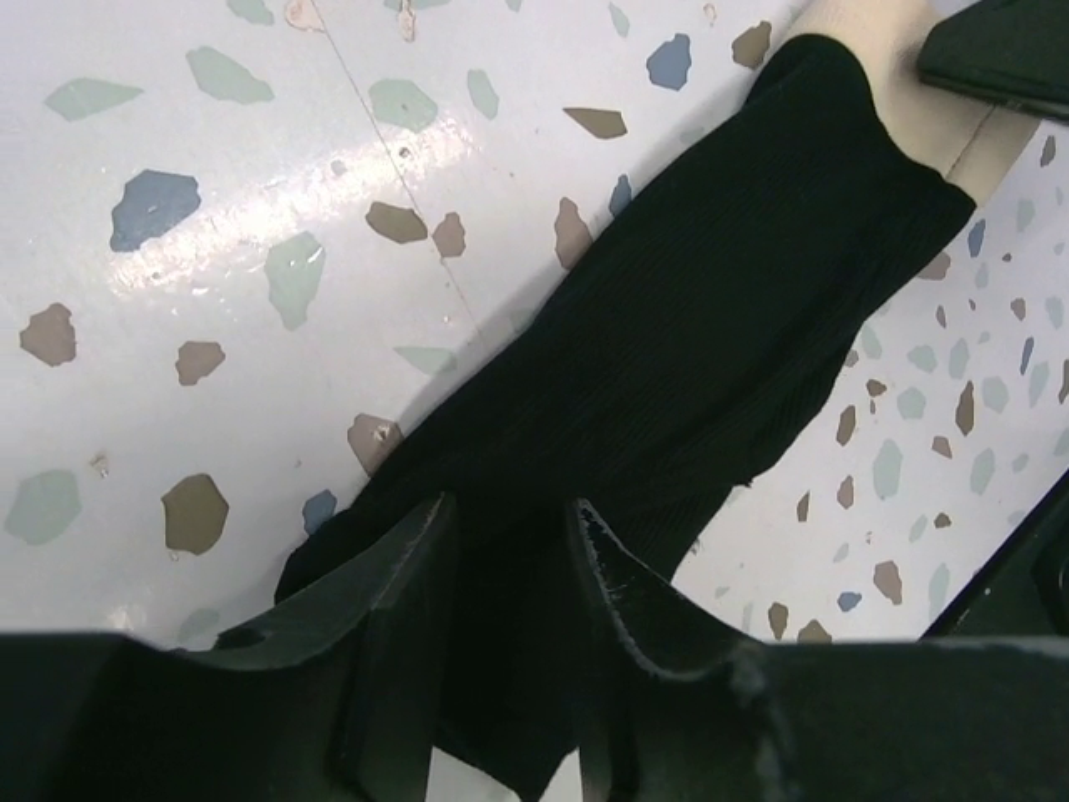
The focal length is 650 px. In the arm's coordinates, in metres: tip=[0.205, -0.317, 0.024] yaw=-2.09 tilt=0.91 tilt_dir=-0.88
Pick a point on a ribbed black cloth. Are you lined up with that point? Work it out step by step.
Ribbed black cloth: pixel (680, 358)
Spot straight below the gripper: (503, 511)
Offset right in the picture ~ 0.047 m
Offset up in the picture ~ 0.036 m
Picture right, in the arm's axes = (cos(yaw), sin(yaw)) = (cos(-2.09), sin(-2.09)) = (-0.496, -0.868)
Picture up, in the arm's axes = (-sin(yaw), cos(yaw)) = (0.868, -0.496)
Move = offset right * picture right + offset up * picture up = 0.047 * (-0.496, -0.868) + 0.036 * (0.868, -0.496) = (0.008, -0.059) m
Target = tip + move = (0.205, -0.317) + (0.008, -0.059) = (0.213, -0.376) m
Length of the move = sqrt(0.008**2 + (-0.059)**2) = 0.060 m
Lined up (within 0.02 m)? 0.060 >= 0.02, so no
